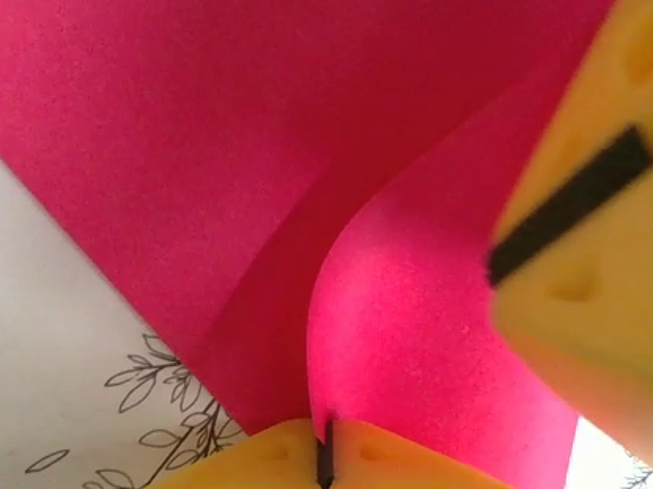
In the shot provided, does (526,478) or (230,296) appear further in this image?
(526,478)

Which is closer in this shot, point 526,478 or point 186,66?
point 186,66

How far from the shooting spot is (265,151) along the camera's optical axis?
0.09 metres

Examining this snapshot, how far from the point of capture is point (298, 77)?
8.6cm

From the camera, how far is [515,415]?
105 millimetres

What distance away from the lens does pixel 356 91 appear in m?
0.09

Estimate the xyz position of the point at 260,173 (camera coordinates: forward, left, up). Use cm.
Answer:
(8.6, 0.9, 1.0)

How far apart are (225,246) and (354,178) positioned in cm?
2.1

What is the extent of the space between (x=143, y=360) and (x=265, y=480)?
2.5 centimetres

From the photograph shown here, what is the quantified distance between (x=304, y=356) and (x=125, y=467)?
1.18 inches

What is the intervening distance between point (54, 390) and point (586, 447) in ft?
0.31

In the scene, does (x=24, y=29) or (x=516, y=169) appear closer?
(x=24, y=29)

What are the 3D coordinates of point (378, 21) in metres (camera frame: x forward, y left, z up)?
(0.088, -0.008, 0.032)

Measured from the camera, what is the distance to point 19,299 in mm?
78

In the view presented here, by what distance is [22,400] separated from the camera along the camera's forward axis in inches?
3.18

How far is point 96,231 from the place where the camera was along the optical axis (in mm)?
80

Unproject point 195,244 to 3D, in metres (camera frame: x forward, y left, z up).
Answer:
(0.084, 0.018, 0.000)

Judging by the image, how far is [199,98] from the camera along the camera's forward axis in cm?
8.1

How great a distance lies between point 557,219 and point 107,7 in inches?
2.33

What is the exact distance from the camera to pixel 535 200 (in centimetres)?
6.5
